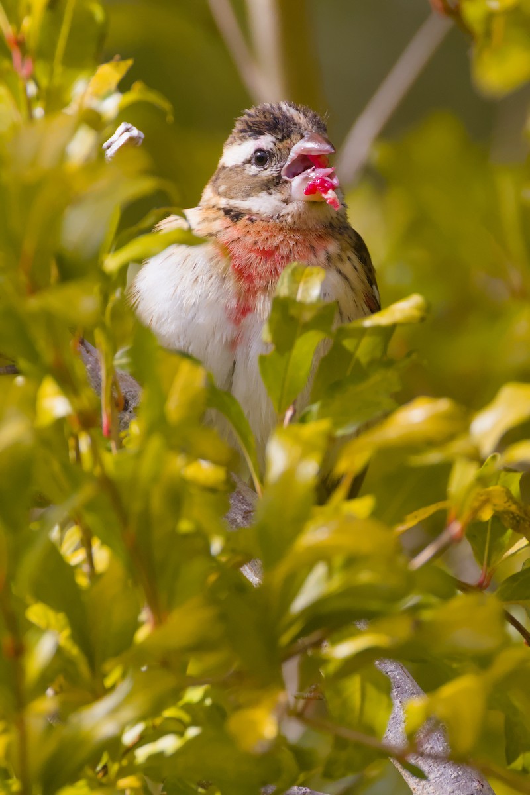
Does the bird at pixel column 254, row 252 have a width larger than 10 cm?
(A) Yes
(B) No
B

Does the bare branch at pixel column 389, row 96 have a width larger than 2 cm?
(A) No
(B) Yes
A

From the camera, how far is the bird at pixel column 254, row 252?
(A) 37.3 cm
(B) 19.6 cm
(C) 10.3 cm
A

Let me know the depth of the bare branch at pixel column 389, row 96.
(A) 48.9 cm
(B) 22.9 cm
A

